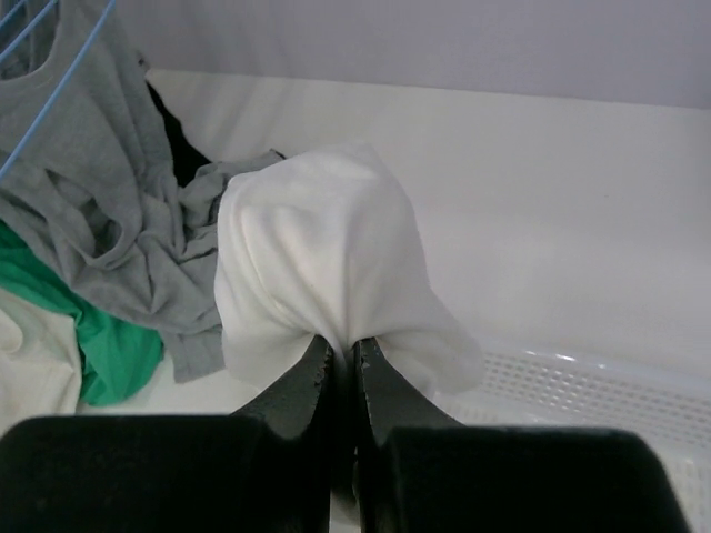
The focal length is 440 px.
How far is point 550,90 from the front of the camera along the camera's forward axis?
0.66 m

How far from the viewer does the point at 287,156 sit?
0.68 meters

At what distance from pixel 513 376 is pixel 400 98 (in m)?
0.49

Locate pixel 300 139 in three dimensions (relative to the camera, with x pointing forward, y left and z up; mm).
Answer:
(689, 87, 208)

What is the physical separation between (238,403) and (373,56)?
21.65 inches

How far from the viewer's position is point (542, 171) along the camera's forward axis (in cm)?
60.3

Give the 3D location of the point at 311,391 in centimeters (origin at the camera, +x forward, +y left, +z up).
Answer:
(8.8, 0.9, -2.5)

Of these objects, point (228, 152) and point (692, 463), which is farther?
point (228, 152)

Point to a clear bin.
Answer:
(578, 383)

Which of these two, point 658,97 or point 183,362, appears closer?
point 183,362

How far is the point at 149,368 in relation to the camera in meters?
0.52

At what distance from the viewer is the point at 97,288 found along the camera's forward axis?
18.80 inches

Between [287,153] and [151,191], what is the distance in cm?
21.5

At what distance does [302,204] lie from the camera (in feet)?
0.47

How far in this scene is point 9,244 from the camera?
0.46 m

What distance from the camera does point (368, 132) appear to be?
67.9cm

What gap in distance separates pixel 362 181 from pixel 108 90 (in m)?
0.45
